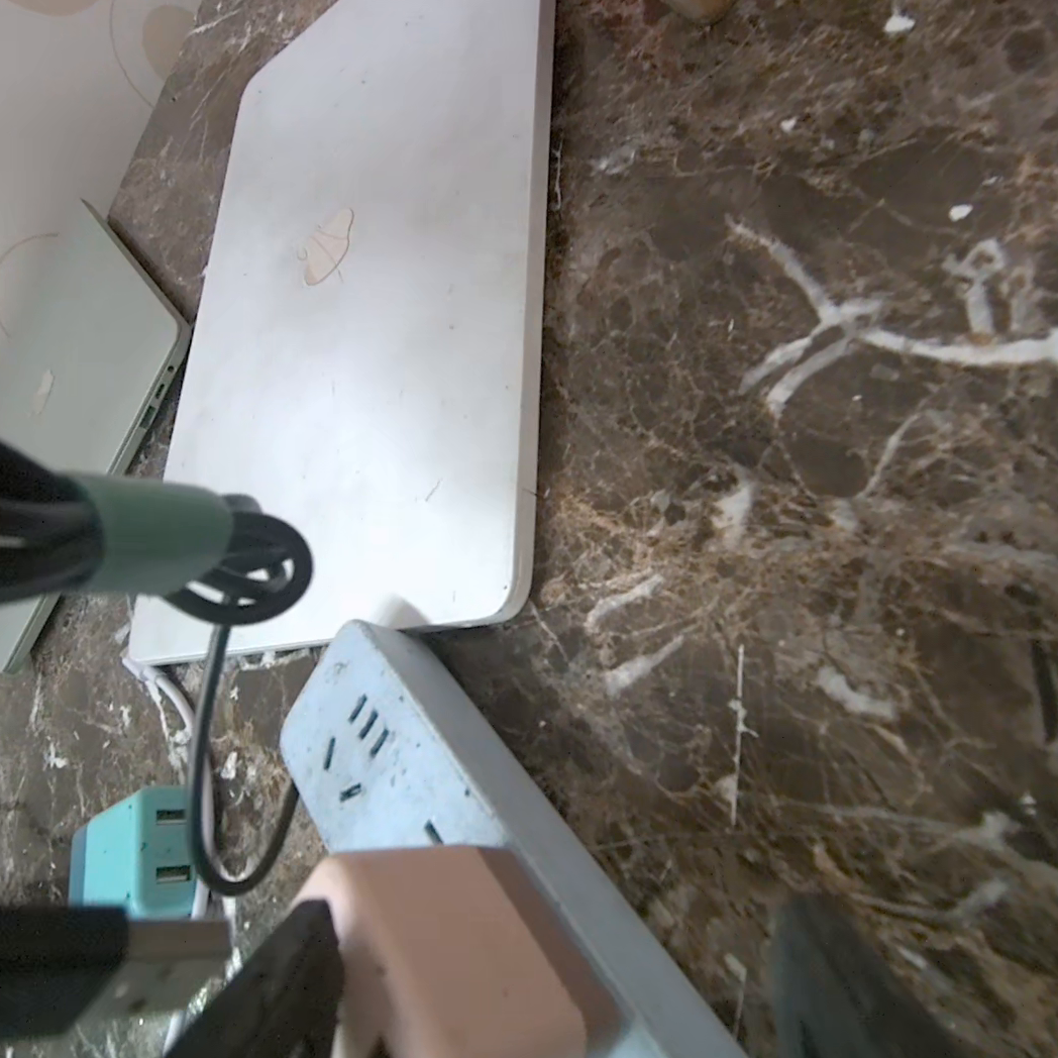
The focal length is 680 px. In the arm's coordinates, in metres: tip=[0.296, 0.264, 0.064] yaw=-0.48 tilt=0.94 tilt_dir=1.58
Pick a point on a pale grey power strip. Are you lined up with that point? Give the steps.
Pale grey power strip: at (408, 774)
Spot straight below the gripper: (719, 888)
Gap right in the picture ≈ -0.067 m
Gap up in the picture ≈ 0.020 m
Picture right, in the arm's axes = (cos(yaw), sin(yaw)) = (cos(-0.48), sin(-0.48)) = (0.887, -0.462)
Picture up, in the arm's axes = (-sin(yaw), cos(yaw)) = (0.462, 0.887)
Move = gap right × picture right + gap up × picture up = -0.067 × (0.887, -0.462) + 0.020 × (0.462, 0.887) = (-0.050, 0.049) m
New position = tip + move = (0.296, 0.264) + (-0.050, 0.049) = (0.246, 0.313) m
Distance to move = √((-0.050)² + 0.049²) = 0.070 m
Lined up (within 0.02 m)? 0.070 ≥ 0.02, so no
